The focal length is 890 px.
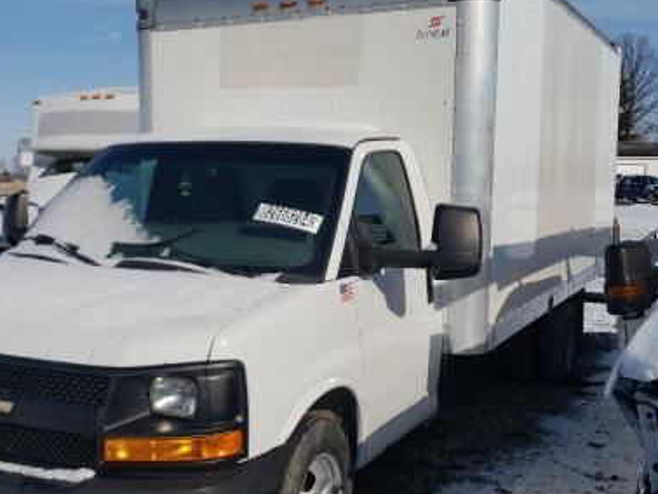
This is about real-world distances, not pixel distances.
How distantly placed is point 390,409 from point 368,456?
1.05ft

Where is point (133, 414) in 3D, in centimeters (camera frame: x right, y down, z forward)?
(-74, 64, 334)

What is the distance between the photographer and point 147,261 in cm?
423

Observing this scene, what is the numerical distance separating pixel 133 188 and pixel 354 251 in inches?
51.4

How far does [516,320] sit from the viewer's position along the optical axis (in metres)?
6.25

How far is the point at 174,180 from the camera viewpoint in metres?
4.84

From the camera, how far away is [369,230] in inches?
184

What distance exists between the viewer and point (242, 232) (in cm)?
444

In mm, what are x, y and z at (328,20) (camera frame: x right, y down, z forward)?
(-8, -1440, 5694)

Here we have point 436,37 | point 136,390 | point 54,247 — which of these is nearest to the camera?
point 136,390

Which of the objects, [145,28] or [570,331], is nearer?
[145,28]

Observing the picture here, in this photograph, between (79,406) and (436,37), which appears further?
(436,37)

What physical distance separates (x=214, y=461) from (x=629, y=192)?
51364 millimetres

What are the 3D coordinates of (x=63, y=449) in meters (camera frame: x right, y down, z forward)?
(-1.04, 0.79, 3.43)

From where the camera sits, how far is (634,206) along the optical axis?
48530 millimetres

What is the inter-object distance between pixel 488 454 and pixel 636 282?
7.93 feet

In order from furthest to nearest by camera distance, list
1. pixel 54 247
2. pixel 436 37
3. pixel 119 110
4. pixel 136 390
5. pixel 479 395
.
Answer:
pixel 119 110, pixel 479 395, pixel 436 37, pixel 54 247, pixel 136 390

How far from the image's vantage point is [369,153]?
191 inches

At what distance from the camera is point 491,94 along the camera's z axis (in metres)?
5.37

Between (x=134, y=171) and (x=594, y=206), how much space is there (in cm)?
569

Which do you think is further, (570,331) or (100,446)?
(570,331)

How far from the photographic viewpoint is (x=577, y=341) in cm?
908

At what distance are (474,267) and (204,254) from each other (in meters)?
1.32
